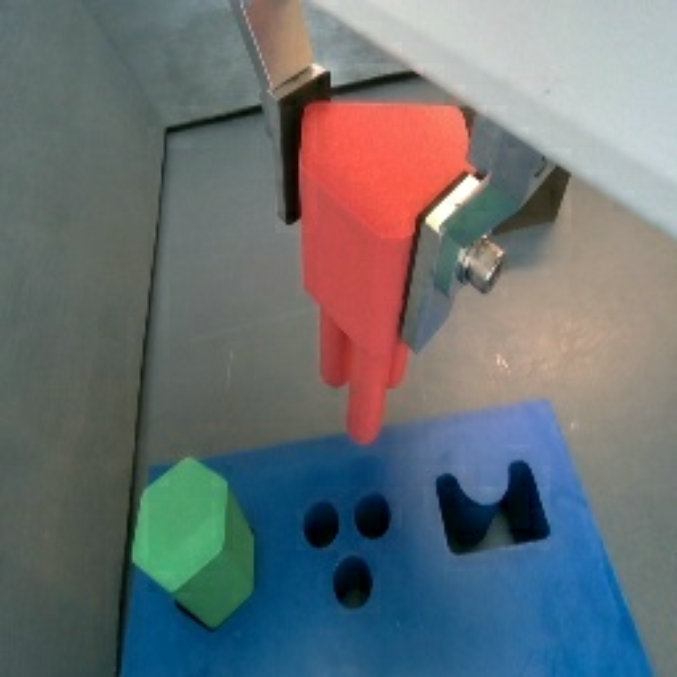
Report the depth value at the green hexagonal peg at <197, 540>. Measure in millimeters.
162
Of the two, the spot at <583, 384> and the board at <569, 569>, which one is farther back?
spot at <583, 384>
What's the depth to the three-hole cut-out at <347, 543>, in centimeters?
20.7
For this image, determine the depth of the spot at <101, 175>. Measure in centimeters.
37.6
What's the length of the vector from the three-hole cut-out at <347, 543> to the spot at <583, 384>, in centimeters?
20.0
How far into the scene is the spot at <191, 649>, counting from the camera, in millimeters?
190
